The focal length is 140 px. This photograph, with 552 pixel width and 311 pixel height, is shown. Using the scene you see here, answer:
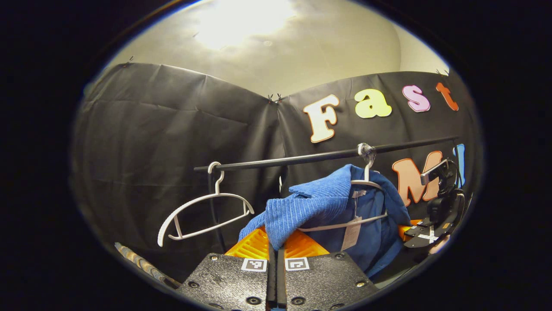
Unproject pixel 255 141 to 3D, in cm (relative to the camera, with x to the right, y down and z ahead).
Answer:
(-14.4, -14.1, 98.4)

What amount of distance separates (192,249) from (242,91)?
1.29 meters

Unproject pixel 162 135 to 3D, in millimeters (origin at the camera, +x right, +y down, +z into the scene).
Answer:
(-499, -112, 450)

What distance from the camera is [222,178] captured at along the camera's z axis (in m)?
0.36

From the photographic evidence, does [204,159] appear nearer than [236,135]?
Yes

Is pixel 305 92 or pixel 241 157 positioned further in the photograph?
pixel 305 92

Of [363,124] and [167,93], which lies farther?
[363,124]

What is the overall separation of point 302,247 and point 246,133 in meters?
0.91

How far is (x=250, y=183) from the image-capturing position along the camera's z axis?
0.83 meters

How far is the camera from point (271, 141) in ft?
3.76

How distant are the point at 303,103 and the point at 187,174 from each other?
1108 millimetres

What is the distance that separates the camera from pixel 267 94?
144.5 centimetres

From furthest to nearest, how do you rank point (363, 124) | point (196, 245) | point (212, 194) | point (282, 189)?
point (282, 189) → point (363, 124) → point (196, 245) → point (212, 194)

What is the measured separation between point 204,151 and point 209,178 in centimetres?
35.7

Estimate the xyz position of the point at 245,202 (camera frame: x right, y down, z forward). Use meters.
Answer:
(-0.110, 0.186, 0.477)

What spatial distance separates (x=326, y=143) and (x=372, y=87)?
62.0 cm

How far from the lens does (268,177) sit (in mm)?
981

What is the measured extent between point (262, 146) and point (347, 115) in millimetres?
672

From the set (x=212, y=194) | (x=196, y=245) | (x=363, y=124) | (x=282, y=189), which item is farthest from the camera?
(x=282, y=189)

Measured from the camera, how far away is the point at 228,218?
2.088ft

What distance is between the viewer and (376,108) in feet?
2.17

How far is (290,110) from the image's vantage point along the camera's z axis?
1254mm

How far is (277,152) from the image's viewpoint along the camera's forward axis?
1.14 metres
